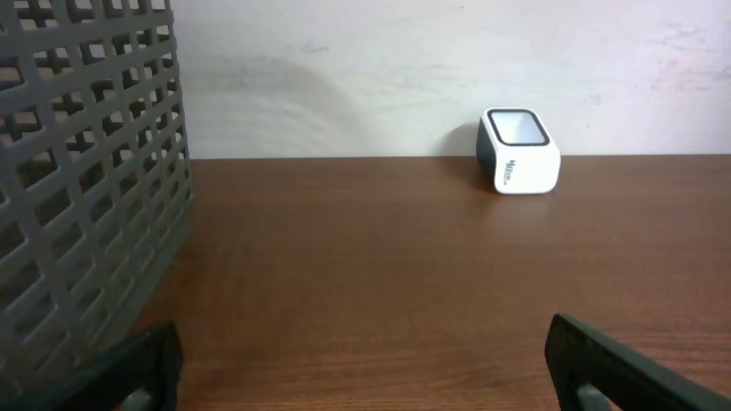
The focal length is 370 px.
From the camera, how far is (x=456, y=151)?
642 millimetres

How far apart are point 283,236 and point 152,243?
13.9cm

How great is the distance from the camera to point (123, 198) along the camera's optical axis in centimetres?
27.2

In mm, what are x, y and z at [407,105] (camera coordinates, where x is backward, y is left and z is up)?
(-600, -65, 163)

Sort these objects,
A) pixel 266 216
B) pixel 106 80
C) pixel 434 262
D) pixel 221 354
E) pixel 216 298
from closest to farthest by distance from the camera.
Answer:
pixel 106 80 → pixel 221 354 → pixel 216 298 → pixel 434 262 → pixel 266 216

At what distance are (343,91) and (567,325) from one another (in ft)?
1.79

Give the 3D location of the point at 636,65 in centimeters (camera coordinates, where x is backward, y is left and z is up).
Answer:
(-58.3, -42.9, 22.4)

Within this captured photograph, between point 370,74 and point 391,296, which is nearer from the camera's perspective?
point 391,296

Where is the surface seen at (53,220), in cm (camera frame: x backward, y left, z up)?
(-19.9, 17.0, -0.8)

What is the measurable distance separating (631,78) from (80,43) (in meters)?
0.71

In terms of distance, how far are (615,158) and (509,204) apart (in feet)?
0.96

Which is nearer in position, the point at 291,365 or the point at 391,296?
the point at 291,365

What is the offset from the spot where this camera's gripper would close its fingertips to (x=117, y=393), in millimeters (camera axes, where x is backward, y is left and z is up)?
(23, 48, -3)

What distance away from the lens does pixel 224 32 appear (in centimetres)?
53.7

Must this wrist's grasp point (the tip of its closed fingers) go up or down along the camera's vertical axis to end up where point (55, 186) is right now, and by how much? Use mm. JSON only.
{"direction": "up", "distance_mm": 44}

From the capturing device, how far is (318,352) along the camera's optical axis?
0.29 m

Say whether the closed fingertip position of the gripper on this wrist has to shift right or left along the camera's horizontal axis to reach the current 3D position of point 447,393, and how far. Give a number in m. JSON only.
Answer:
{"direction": "right", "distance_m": 0.058}

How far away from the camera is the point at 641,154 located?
661 millimetres

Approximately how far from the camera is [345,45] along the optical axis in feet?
1.81

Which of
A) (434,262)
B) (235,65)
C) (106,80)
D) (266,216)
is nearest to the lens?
(106,80)

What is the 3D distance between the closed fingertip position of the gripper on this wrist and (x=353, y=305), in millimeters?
246

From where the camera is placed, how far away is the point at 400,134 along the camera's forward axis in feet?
2.05

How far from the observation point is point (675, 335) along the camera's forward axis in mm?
309

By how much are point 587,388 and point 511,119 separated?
0.53 m

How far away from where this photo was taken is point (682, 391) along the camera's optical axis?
0.06m

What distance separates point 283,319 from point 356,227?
15.6 cm

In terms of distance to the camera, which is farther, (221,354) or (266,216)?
(266,216)
